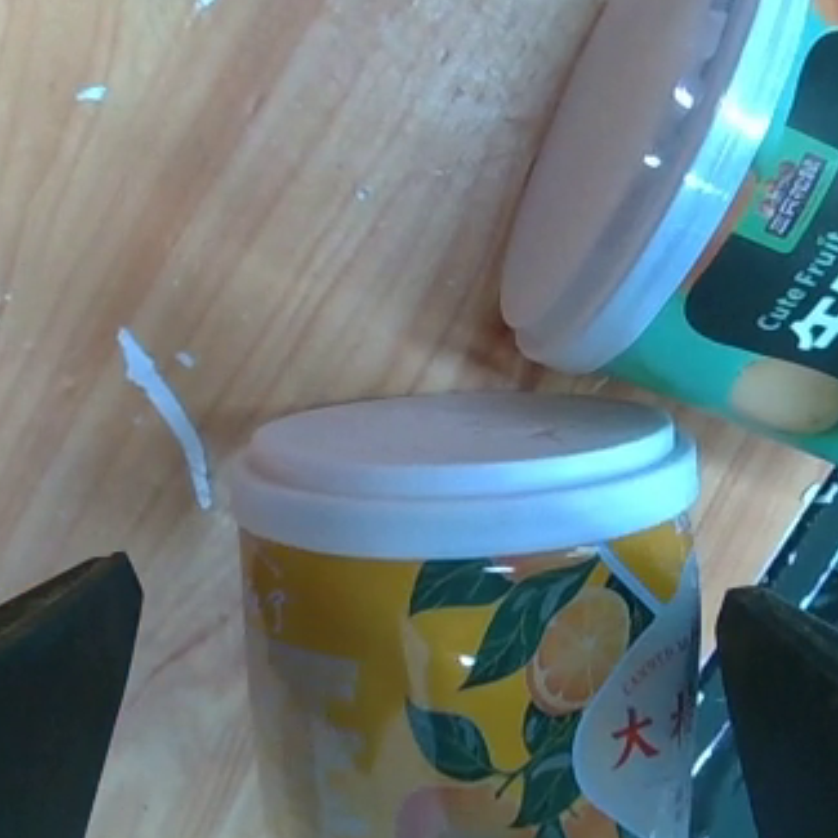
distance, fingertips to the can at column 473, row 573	1.3 in.
